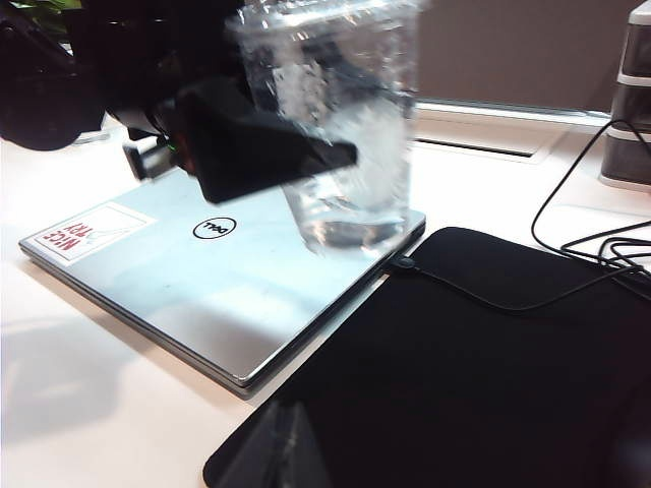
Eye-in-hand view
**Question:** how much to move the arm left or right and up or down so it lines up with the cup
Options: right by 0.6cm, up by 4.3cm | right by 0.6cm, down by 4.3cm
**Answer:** right by 0.6cm, up by 4.3cm

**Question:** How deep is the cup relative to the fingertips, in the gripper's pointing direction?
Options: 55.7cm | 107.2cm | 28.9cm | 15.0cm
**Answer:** 15.0cm

